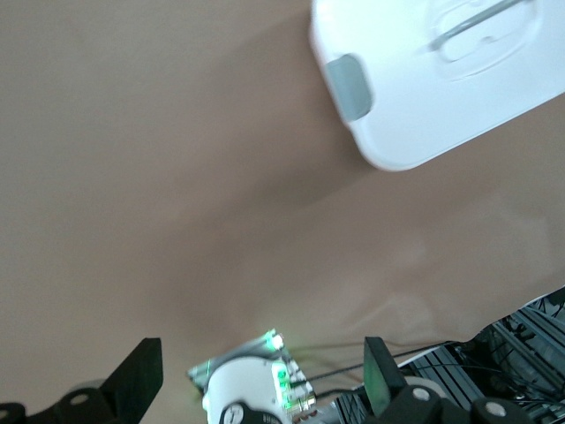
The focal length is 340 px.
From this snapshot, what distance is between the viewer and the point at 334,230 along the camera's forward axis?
1.998ft

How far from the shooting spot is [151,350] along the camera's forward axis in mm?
138

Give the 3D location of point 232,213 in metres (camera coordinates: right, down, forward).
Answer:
(-0.086, -0.004, 0.558)

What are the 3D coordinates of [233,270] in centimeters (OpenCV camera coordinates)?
(-9.1, 9.7, 60.3)

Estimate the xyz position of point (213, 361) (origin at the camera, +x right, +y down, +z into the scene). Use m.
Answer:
(-0.144, 0.292, 0.682)

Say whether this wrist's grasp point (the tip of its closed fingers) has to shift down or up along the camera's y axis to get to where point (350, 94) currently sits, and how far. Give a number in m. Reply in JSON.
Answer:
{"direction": "up", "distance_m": 0.194}

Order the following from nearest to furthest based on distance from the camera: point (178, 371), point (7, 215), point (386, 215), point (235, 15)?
point (235, 15) < point (7, 215) < point (386, 215) < point (178, 371)

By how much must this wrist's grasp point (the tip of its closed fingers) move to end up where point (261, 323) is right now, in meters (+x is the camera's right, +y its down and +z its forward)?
(-0.036, 0.148, 0.503)

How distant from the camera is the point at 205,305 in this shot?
622 mm

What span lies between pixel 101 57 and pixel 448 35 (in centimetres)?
42.1

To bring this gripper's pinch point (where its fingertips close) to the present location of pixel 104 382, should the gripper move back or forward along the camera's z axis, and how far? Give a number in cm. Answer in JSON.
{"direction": "back", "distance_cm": 4.8}

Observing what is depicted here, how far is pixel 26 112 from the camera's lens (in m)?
0.442

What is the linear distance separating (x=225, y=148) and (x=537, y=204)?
621mm

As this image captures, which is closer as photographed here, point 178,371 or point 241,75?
point 241,75

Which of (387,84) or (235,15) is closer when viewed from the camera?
(387,84)

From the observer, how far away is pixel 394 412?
96 mm

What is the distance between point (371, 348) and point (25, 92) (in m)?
0.516

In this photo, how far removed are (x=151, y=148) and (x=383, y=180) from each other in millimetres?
376

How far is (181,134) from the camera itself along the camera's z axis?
0.492m

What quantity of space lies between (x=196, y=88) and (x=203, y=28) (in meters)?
0.076

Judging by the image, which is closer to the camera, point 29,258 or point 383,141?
point 383,141

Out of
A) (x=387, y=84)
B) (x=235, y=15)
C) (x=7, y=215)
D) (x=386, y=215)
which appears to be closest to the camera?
(x=387, y=84)

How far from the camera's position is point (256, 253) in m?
0.598

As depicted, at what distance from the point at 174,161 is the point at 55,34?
0.672 ft

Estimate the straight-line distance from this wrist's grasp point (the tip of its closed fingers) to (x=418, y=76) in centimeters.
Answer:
35.1

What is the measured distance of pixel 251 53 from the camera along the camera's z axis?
0.467m

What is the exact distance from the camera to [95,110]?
0.457m
